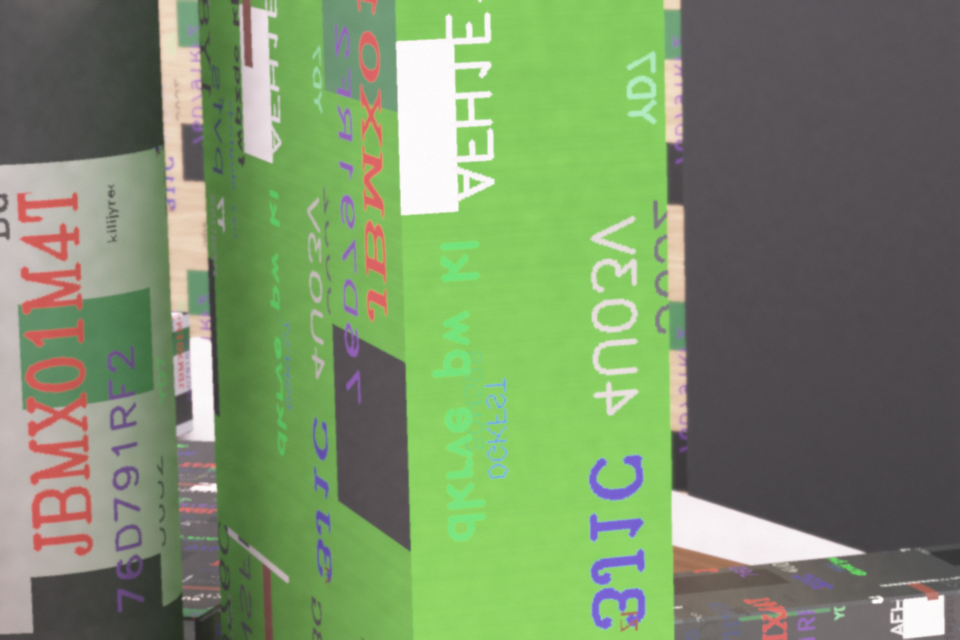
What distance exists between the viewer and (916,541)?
144.8cm

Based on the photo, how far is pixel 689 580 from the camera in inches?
33.05

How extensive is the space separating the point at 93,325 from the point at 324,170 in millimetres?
83

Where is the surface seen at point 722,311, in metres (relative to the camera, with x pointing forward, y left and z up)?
(1.562, -0.110, 0.004)

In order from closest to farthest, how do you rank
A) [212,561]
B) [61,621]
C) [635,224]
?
[635,224]
[61,621]
[212,561]

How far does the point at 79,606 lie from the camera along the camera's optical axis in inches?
31.73

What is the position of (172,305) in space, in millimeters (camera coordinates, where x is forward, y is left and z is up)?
(3806, 341, 16)

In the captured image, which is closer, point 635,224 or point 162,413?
point 635,224

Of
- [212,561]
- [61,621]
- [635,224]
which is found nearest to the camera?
[635,224]

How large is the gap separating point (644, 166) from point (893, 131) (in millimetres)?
737

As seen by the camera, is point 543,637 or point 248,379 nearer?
point 543,637

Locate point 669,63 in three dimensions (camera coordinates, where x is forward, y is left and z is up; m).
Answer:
(3.448, -0.190, 0.257)

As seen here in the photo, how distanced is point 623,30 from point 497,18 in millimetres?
27

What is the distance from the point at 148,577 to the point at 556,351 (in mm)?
154

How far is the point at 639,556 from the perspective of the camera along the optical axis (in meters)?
0.723

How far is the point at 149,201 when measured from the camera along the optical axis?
81.0 centimetres

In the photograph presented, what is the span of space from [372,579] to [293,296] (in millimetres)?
78

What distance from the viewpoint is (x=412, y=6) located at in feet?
2.262

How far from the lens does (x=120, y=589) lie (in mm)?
812

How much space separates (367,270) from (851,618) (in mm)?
167

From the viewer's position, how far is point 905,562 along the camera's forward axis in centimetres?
85.2

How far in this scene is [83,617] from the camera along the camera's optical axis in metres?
0.807
